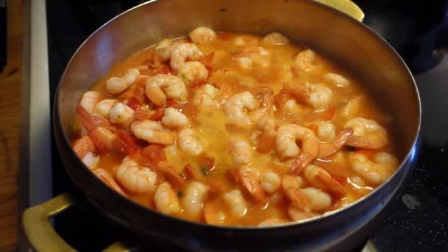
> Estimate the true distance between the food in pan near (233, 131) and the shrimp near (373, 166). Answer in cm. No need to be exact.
12 centimeters
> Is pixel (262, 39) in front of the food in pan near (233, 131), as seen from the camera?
no
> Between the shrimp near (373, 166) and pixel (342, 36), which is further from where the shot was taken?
pixel (342, 36)
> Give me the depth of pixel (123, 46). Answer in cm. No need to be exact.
65 centimeters
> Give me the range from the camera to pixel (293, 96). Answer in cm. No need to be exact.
61 centimeters
